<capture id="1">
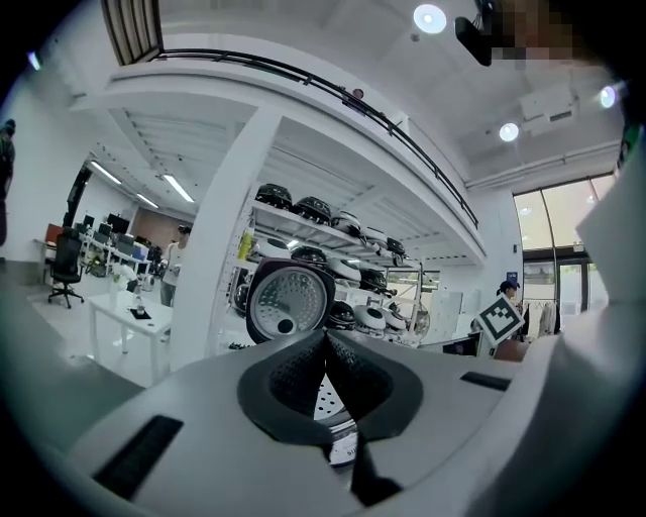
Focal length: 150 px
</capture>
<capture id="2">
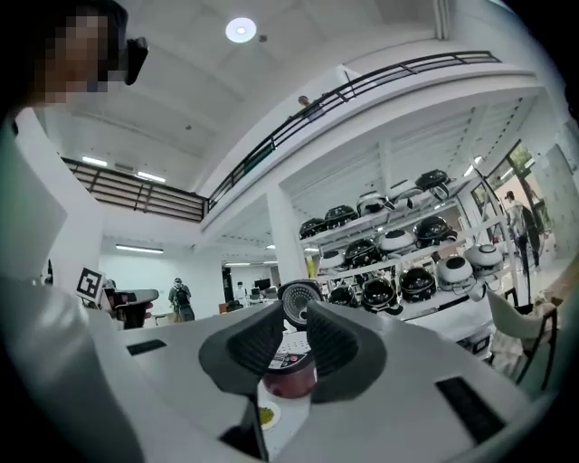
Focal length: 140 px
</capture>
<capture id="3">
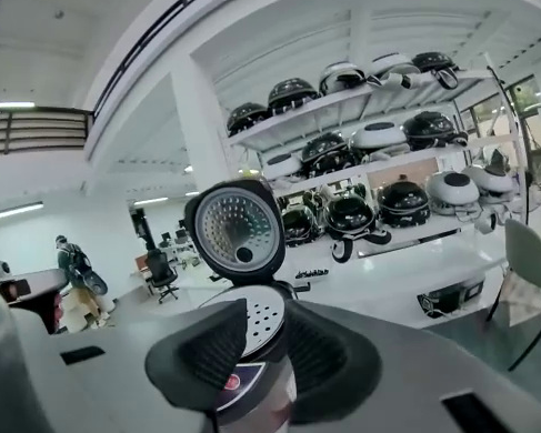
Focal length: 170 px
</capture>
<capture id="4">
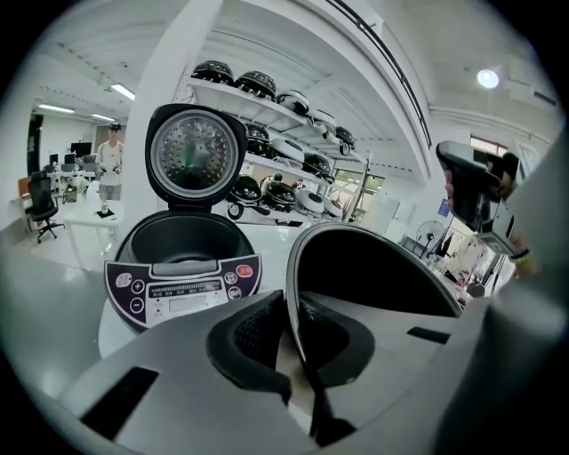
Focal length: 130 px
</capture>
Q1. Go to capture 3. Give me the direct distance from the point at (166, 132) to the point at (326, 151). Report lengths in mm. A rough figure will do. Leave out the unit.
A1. 2581

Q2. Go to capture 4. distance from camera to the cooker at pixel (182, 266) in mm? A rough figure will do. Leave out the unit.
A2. 136

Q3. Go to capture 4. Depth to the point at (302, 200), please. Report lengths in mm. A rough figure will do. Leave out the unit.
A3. 1474

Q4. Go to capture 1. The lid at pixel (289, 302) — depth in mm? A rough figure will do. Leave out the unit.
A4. 437

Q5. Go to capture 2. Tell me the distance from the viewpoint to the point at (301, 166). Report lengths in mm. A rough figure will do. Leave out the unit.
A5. 1497

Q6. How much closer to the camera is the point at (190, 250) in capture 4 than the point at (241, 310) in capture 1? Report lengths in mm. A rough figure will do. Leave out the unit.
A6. 689

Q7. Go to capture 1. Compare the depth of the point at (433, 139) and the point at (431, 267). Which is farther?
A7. point at (431, 267)

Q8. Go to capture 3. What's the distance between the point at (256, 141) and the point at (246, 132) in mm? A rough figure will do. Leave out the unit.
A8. 203

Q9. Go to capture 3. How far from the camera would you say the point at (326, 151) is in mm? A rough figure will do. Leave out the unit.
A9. 879

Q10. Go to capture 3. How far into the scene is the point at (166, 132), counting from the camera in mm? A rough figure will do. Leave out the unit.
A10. 2249

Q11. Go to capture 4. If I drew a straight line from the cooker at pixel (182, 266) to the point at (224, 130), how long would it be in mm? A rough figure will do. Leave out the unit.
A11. 341

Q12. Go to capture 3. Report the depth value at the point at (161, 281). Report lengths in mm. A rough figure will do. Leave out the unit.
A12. 3259

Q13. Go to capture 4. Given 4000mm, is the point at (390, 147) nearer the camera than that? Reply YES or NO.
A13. YES

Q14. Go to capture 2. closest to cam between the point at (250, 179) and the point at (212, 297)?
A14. point at (250, 179)

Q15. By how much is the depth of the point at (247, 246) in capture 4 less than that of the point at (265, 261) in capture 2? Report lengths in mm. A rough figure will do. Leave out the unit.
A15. 5992

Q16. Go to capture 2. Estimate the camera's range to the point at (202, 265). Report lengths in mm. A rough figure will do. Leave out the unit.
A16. 4006

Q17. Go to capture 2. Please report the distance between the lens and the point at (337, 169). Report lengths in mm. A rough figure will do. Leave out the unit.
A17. 1987

